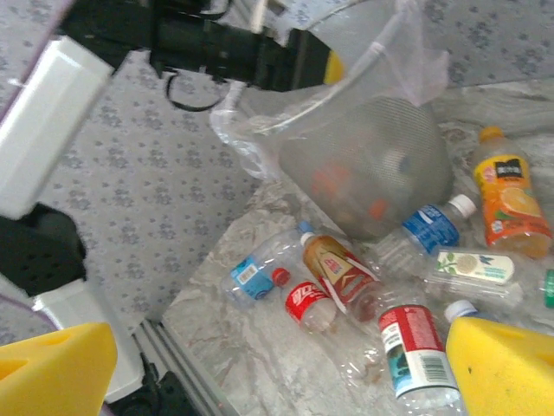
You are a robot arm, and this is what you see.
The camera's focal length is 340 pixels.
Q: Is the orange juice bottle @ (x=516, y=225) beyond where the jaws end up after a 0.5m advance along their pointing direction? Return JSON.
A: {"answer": false}
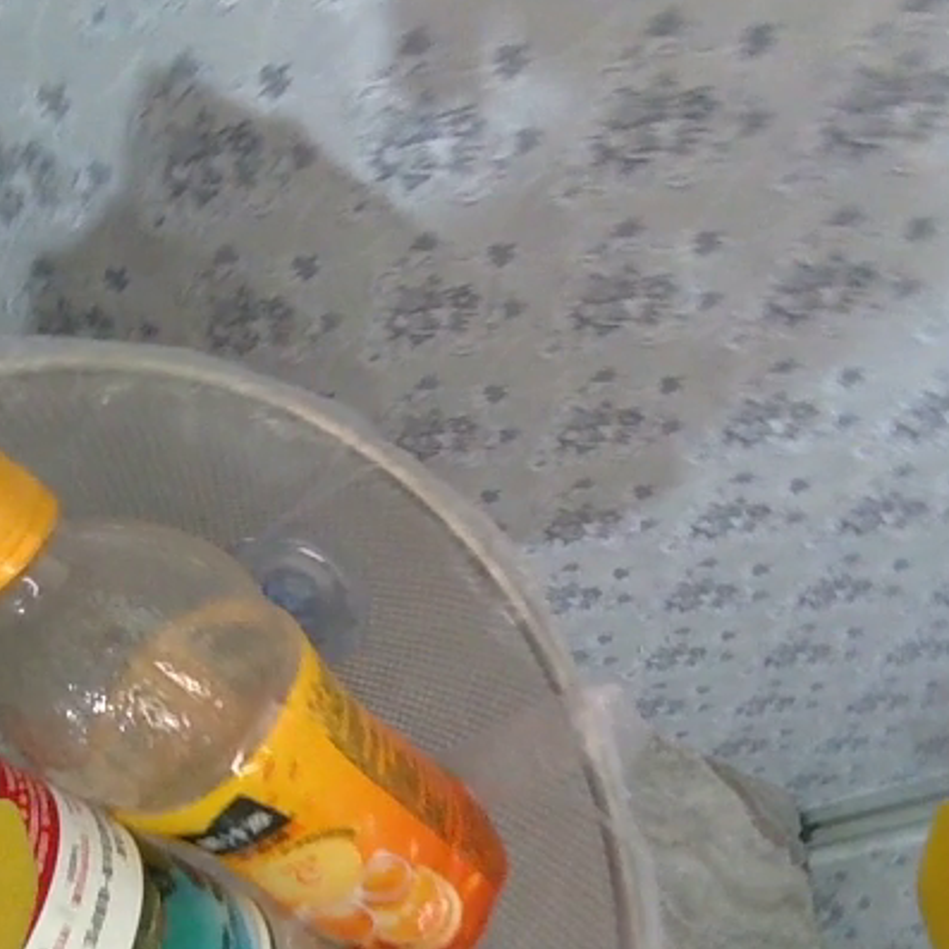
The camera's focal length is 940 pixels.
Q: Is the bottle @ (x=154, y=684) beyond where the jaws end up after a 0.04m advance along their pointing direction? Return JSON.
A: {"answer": true}
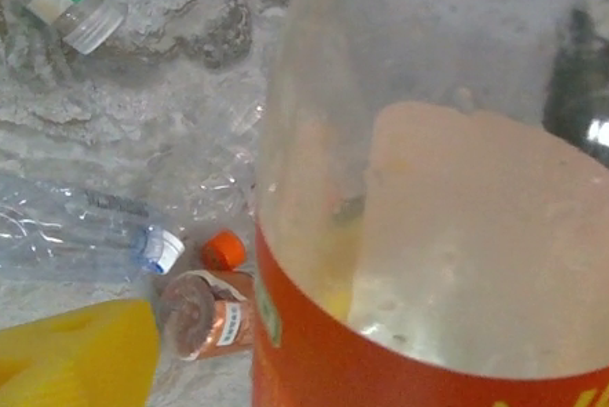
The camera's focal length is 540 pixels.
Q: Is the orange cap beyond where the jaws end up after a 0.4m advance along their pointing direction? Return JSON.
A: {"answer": false}
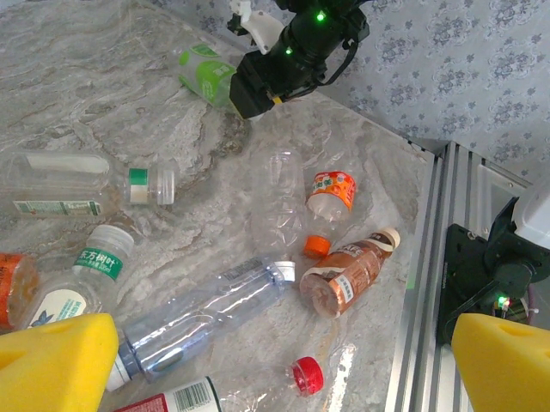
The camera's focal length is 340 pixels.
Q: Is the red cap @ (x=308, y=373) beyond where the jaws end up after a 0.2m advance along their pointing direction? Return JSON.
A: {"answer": false}
